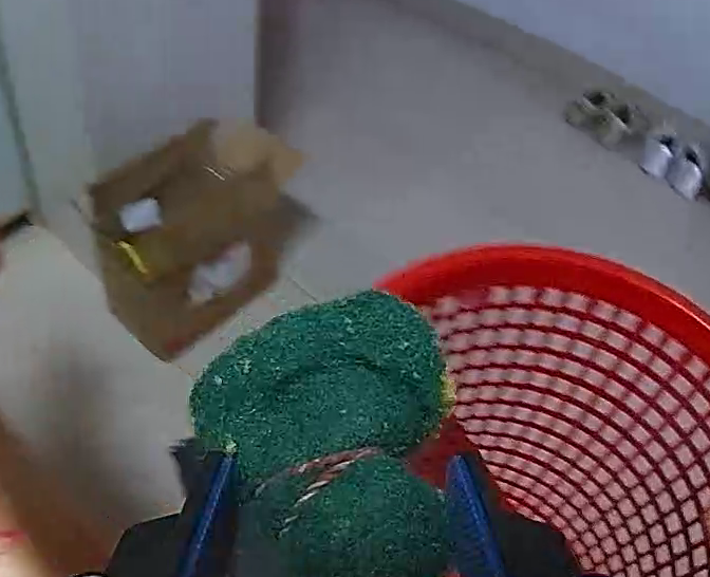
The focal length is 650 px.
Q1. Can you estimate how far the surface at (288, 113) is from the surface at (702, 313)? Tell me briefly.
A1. 136.3 cm

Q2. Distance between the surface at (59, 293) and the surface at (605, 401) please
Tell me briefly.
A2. About 101.1 cm apart.

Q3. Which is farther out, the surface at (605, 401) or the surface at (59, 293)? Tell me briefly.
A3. Probably the surface at (59, 293).

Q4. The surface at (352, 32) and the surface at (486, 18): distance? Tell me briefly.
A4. Roughly 42.2 cm.

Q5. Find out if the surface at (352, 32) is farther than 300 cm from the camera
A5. no

